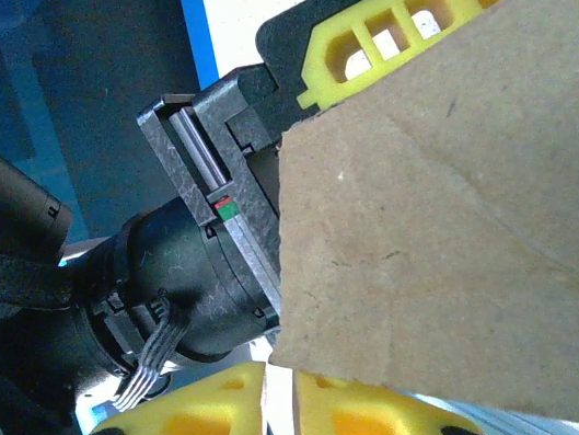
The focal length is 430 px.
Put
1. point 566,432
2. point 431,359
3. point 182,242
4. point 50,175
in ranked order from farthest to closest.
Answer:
point 50,175 → point 566,432 → point 182,242 → point 431,359

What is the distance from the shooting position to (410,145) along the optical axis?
0.076 metres

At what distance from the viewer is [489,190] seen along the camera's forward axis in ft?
0.228

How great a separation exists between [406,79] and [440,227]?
0.026m

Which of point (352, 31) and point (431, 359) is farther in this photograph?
point (352, 31)

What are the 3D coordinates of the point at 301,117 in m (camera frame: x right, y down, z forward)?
(0.003, -0.023, 0.101)

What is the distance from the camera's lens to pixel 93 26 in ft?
1.494

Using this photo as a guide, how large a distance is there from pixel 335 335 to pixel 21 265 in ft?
0.311

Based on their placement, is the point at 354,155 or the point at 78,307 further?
the point at 78,307

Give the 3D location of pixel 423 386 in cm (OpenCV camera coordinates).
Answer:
(2.1, 2.7, 6.8)

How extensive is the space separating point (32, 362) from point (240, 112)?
0.113 m

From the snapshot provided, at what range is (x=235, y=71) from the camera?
10.0cm

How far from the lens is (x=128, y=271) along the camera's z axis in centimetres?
12.9

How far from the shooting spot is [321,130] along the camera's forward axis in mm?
86

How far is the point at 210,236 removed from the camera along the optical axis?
0.393 ft

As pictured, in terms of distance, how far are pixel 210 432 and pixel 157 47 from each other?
507 millimetres

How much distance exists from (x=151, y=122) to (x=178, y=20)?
46.3cm

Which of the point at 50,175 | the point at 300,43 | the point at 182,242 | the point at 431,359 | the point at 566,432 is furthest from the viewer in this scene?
the point at 50,175

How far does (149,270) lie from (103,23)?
17.13 inches

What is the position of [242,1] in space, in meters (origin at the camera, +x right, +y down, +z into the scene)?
(-0.043, -0.195, 0.387)

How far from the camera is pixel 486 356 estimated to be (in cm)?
6.4

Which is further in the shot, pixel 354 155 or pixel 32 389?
pixel 32 389

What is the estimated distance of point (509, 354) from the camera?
0.063 metres
